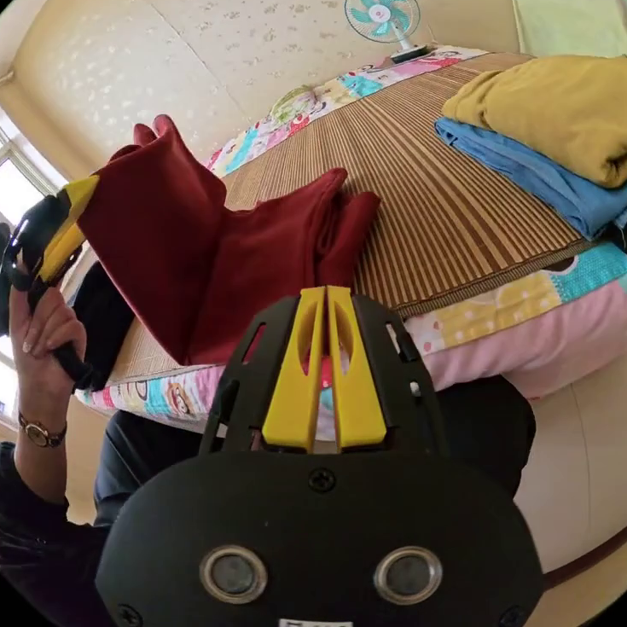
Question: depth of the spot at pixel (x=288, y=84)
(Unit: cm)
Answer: Roughly 104.5 cm from the viewpoint.

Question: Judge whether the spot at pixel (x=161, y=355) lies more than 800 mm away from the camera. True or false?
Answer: False.

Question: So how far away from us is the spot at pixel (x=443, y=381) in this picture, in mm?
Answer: That's 201 mm.

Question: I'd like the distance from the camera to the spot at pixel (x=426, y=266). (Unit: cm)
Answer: It's roughly 23.3 cm from the lens.

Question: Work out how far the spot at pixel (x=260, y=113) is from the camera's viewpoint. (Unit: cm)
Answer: The depth is 120.3 cm.

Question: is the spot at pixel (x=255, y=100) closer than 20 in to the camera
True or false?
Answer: False.

